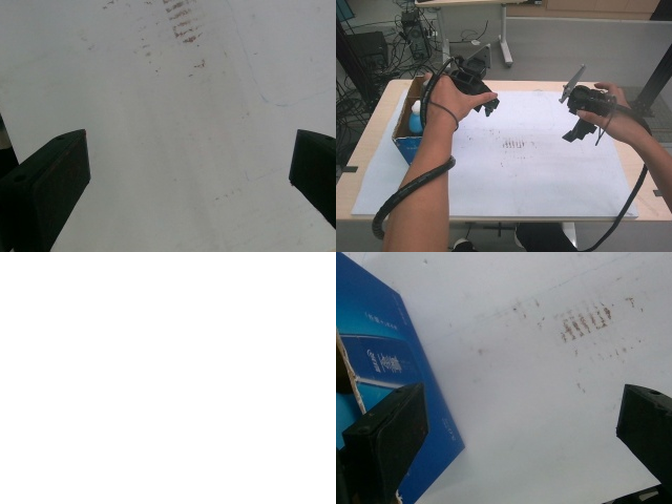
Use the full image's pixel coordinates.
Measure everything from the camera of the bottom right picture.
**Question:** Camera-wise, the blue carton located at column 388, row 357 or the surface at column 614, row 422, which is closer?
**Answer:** the blue carton located at column 388, row 357

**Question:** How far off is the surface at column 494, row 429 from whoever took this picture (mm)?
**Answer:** 324 millimetres

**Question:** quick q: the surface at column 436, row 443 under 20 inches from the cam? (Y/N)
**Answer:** Y

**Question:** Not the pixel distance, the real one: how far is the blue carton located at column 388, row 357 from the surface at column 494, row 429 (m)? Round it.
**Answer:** 0.17 metres

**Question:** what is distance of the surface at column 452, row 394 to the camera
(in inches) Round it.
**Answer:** 13 inches

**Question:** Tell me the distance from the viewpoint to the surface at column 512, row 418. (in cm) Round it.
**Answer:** 32 centimetres

